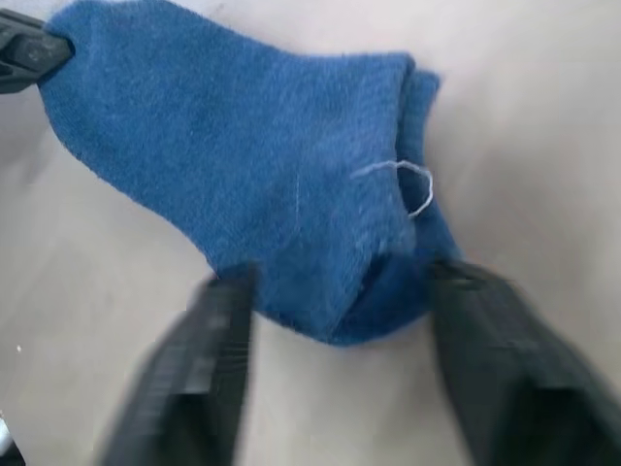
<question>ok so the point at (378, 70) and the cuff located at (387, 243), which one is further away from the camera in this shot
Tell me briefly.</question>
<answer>I'd go with the point at (378, 70).</answer>
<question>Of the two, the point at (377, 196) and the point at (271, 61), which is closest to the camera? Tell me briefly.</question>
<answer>Looks like the point at (377, 196).</answer>
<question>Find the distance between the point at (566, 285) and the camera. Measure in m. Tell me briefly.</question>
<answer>Roughly 0.101 meters from the viewpoint.</answer>
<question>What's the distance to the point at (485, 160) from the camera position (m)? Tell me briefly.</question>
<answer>The point at (485, 160) sits about 0.116 meters away.</answer>
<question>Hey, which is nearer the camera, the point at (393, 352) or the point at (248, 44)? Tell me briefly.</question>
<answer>That's the point at (393, 352).</answer>
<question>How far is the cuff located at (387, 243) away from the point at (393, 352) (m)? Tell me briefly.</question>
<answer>~0.038 meters</answer>
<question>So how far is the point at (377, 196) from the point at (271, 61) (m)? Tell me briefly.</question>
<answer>My estimate is 0.081 meters.</answer>
